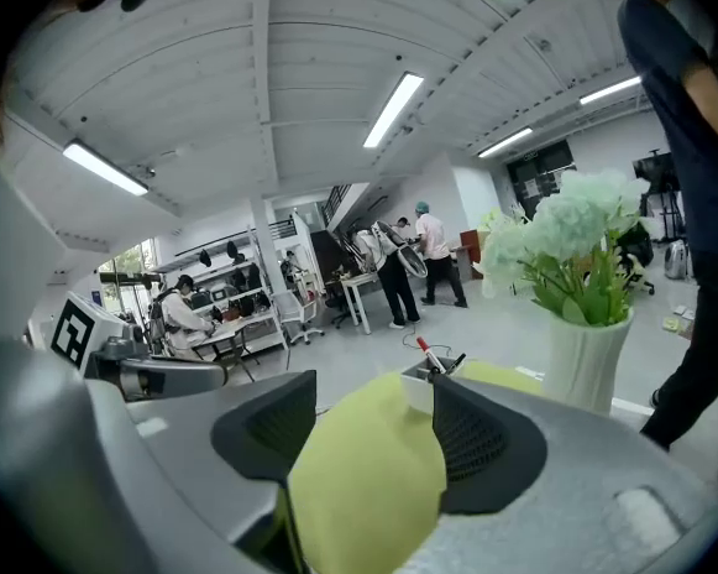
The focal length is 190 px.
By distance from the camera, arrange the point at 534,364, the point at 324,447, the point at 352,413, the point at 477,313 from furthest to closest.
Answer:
the point at 477,313, the point at 534,364, the point at 352,413, the point at 324,447

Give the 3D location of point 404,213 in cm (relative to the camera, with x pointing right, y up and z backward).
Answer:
(118.9, 194.6, -463.5)

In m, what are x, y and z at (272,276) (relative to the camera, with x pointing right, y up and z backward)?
(-1.474, 0.177, -3.052)

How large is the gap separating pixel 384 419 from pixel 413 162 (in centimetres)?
454.2

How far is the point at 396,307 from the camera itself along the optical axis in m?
2.281

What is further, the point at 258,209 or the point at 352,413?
the point at 258,209

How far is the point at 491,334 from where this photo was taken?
1470 millimetres

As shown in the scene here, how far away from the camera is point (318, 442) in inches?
12.02

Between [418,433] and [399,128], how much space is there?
3.424m

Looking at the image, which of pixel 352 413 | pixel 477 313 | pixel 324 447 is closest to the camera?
pixel 324 447

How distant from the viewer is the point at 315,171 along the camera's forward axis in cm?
311.8

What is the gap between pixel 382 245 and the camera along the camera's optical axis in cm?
207.9

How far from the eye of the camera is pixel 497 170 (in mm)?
3451

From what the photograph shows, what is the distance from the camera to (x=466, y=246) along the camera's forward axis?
3204 mm

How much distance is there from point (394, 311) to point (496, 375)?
6.487 ft

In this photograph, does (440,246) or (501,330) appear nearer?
(501,330)

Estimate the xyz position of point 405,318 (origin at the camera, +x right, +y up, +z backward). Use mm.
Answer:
(654, -443, -2535)

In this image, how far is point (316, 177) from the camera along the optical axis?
3.167 metres

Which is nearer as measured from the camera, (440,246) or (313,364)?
(313,364)

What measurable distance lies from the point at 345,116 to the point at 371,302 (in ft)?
10.823

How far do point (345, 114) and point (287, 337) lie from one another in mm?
3416

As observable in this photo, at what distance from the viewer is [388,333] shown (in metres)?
2.263

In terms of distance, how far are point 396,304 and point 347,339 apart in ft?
2.612
